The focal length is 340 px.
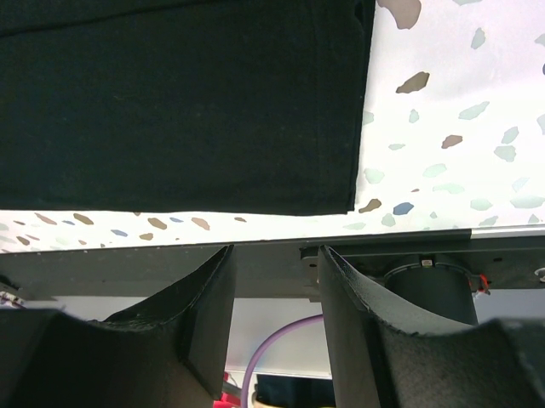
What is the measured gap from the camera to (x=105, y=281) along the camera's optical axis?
0.41 m

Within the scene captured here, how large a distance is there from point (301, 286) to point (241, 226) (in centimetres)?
10.8

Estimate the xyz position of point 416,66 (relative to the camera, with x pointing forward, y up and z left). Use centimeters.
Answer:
(14.9, 6.4, -6.2)

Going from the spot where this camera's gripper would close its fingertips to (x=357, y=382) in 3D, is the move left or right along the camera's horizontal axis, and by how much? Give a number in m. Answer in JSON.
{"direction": "right", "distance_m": 0.019}

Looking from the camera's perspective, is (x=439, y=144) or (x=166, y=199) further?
(x=166, y=199)

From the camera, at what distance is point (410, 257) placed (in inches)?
10.18

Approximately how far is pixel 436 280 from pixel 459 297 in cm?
2.1

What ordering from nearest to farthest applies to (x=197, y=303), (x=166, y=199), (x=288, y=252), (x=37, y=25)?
(x=197, y=303) → (x=37, y=25) → (x=166, y=199) → (x=288, y=252)

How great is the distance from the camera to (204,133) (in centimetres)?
19.4

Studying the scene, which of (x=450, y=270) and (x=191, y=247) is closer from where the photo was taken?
(x=450, y=270)

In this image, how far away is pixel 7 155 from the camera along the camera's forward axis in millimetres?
233

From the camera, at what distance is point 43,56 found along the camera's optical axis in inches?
6.52

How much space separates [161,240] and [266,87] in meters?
0.20

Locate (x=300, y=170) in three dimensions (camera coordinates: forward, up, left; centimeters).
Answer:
(20.9, 2.4, -1.3)

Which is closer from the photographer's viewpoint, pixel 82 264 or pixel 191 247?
pixel 191 247

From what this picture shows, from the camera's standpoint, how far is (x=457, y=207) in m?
0.23

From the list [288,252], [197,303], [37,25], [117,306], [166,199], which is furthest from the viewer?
[117,306]

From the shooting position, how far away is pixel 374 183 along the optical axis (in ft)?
0.70

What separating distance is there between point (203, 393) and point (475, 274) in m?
0.27

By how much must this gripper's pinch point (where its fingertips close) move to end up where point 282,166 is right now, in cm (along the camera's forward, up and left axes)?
(5.9, 4.5, -0.3)

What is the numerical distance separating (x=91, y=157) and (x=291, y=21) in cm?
16.3

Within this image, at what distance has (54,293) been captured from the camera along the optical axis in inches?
18.40

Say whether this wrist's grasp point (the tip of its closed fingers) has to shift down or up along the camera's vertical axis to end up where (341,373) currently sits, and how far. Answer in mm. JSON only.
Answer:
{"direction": "down", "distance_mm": 29}

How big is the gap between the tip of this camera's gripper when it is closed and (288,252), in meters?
0.15

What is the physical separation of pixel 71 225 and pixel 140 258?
71 mm

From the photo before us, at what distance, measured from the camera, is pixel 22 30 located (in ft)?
0.51

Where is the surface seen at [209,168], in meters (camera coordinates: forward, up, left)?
(0.219, 0.027, 0.046)
